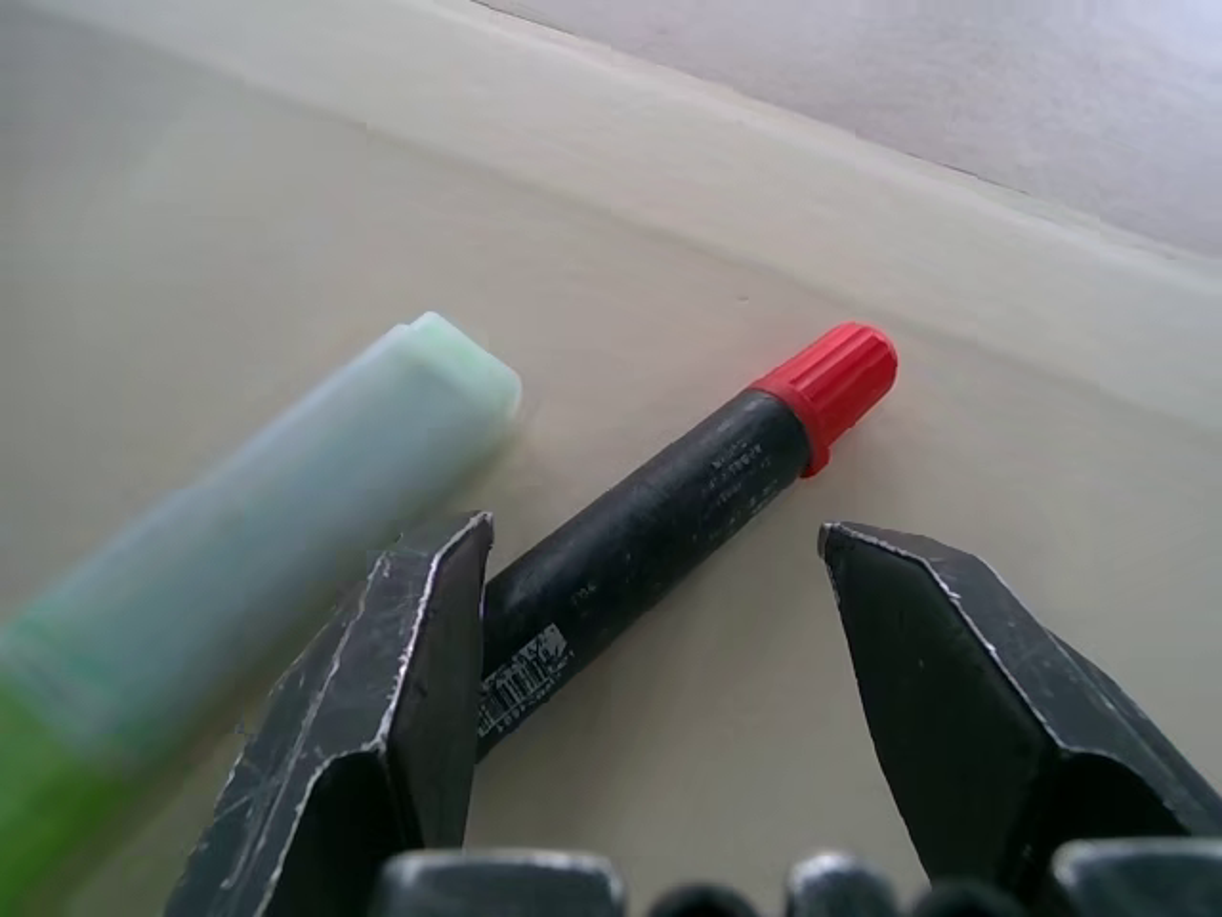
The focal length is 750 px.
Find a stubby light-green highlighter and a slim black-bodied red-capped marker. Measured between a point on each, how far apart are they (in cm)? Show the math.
Stubby light-green highlighter: pixel (247, 556), depth ≈ 10.0 cm
Slim black-bodied red-capped marker: pixel (669, 505), depth ≈ 11.4 cm
Difference in the image plane ≈ 5.8 cm
Depth difference = 11.4 - 10.0 = 1.4 cm
Straight-line distance = √(difference in the image plane² + depth difference²) = √(5.8² + 1.4²) = 6.0 cm
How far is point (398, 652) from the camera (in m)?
0.066
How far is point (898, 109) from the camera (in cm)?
16.8
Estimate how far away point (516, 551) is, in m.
0.120
